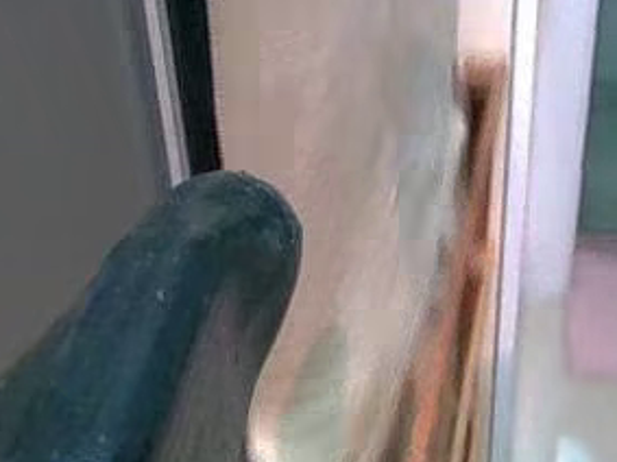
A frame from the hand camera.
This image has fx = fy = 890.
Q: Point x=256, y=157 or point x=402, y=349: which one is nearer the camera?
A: Measured from the camera, the closer of point x=256, y=157 and point x=402, y=349 is point x=256, y=157.
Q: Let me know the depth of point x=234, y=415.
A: Looking through the camera, point x=234, y=415 is about 8.5 centimeters away.
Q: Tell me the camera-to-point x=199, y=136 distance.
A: The range from the camera to point x=199, y=136 is 23.5 centimeters.
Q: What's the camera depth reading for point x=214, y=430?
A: From where the picture was taken, point x=214, y=430 is about 7.8 centimeters away.
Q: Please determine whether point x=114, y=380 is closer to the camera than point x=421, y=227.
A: Yes
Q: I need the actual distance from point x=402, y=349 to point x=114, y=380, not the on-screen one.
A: The vector from point x=402, y=349 to point x=114, y=380 has a length of 30.5 centimeters.
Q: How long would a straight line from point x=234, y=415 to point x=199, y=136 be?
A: A straight line from point x=234, y=415 to point x=199, y=136 would be 15.7 centimeters long.
